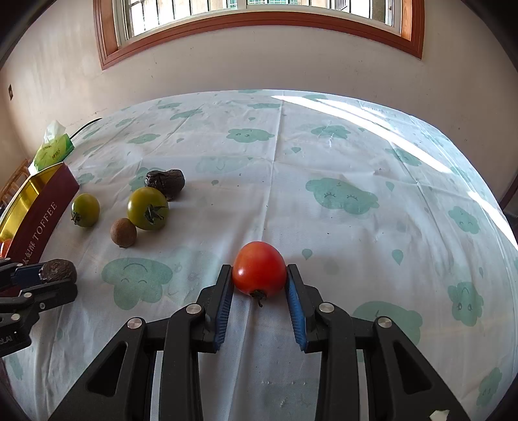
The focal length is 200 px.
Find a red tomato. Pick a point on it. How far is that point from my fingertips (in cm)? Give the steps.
Where the fingertips would meet: at (259, 275), depth: about 12.9 cm
Red tomato: at (259, 266), depth: about 10.3 cm
Ahead = object depth - fingertip depth = 10.3 - 12.9 = -2.6 cm
Right of the fingertips: about 0.0 cm
Down from the fingertips: about -1.2 cm
Distance = sqrt(ahead^2 + right^2 + down^2) = sqrt((-2.6)^2 + 0.0^2 + (-1.2)^2) = 2.9 cm
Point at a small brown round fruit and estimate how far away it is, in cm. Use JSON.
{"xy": [123, 231], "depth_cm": 13.3}
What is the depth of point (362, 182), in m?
0.183
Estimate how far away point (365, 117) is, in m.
0.312
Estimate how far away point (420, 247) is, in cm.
13.1
